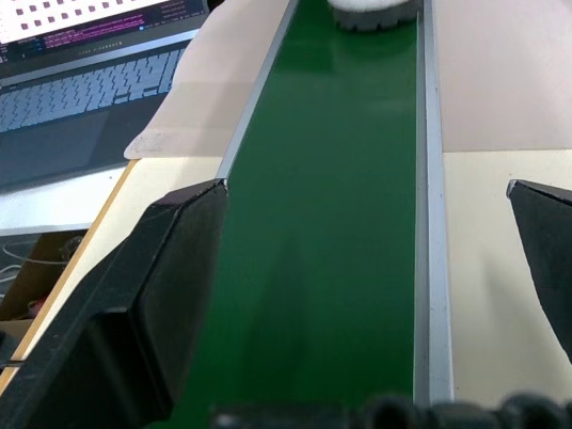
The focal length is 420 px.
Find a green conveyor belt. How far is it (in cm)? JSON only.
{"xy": [310, 319], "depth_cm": 12.3}
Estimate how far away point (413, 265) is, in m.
0.14
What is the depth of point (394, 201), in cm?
15.4
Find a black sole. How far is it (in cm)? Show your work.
Position in the image: (385, 18)
Endpoints: (337, 24), (420, 5)
Size in pixels = sqrt((420 - 337)^2 + (24 - 5)^2) = 85 px
Physical size: about 5.0 cm
Distance from the camera = focal length * physical size / size in pixels = 420 * 5.0 / 85 = 24.7 cm
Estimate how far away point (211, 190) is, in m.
0.10
